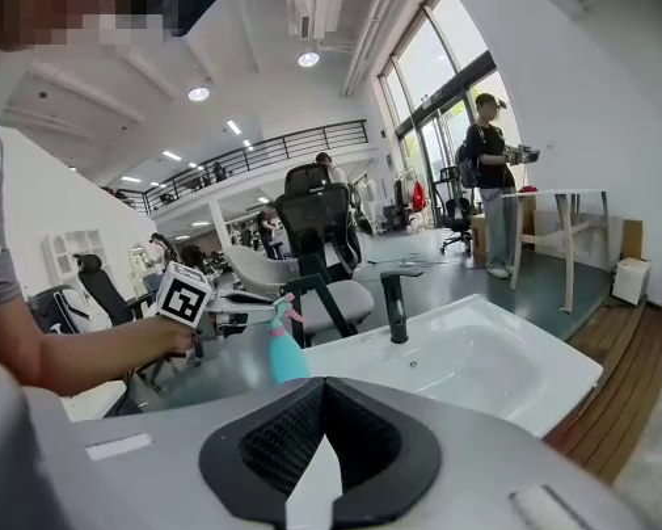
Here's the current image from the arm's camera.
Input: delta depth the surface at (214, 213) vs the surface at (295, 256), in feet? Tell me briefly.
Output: About 13.4 ft further away.
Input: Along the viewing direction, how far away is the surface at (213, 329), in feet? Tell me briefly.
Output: 0.9 ft or so.
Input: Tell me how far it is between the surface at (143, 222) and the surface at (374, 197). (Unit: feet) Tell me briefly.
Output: roughly 20.2 ft
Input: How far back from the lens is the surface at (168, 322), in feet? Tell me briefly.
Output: It's roughly 0.8 ft from the lens.
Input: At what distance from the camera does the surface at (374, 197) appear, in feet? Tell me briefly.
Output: That's 19.4 ft.
